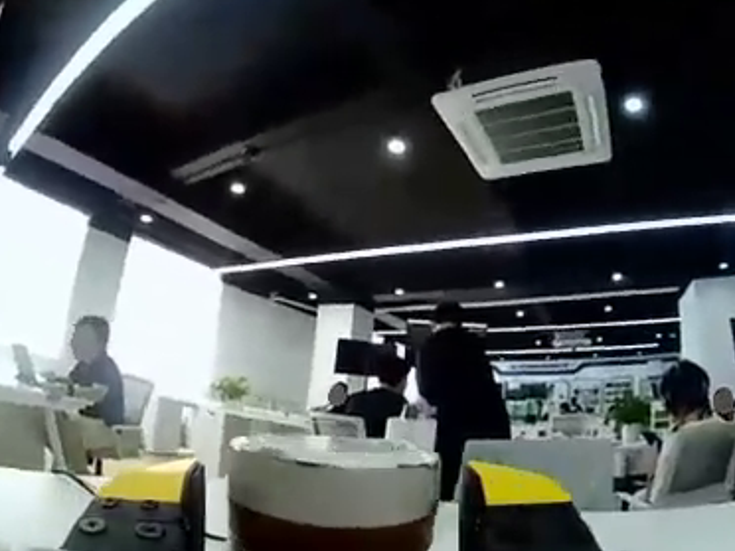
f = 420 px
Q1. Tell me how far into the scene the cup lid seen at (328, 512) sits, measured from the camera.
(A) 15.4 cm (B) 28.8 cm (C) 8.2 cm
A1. C

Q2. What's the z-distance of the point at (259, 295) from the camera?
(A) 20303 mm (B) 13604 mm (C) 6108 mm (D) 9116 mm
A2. C

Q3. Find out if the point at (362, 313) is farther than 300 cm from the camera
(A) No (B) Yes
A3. B

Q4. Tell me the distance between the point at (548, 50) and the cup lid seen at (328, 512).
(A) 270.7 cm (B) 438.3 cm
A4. A

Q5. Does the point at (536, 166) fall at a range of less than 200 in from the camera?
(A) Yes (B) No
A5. A

